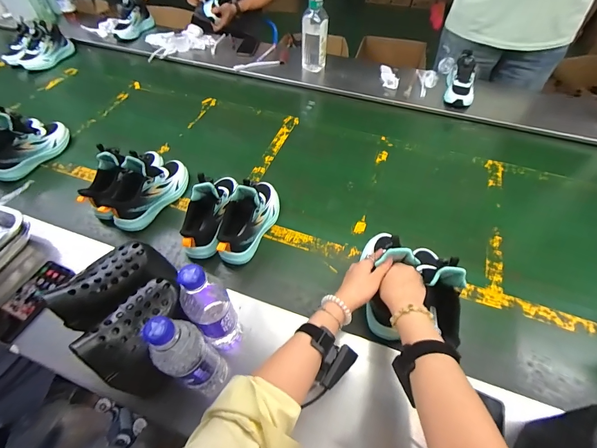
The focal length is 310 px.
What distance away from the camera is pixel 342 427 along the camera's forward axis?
1.711ft

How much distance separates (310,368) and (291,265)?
266mm

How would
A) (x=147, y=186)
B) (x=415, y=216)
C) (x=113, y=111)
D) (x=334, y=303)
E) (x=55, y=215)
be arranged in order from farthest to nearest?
(x=113, y=111) > (x=55, y=215) > (x=415, y=216) > (x=147, y=186) > (x=334, y=303)

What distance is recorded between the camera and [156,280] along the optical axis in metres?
0.473

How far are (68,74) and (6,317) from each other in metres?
0.972

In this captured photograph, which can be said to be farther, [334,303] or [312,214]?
[312,214]

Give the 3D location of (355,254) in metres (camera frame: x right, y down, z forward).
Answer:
(0.129, 0.067, 0.692)

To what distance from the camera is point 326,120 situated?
3.746ft

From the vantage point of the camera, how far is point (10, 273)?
26.24 inches

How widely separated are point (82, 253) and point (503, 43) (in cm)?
149.3

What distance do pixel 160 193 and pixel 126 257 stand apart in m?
0.282

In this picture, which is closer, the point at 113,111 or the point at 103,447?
the point at 103,447

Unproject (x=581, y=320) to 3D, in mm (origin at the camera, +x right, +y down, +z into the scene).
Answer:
(557, 189, 607)

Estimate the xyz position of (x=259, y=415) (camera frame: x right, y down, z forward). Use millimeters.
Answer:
(-43, 211, 340)

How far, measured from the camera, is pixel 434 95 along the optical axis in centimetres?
103.1

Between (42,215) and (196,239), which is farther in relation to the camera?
(42,215)

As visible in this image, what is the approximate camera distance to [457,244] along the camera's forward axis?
28.43 inches

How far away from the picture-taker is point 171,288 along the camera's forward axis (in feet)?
1.553

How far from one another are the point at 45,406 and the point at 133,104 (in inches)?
37.49

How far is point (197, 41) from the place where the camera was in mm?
1261

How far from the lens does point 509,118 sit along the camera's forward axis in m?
1.295

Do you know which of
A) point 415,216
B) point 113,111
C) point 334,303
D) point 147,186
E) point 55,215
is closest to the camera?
point 334,303

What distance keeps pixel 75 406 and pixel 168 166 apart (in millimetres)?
790
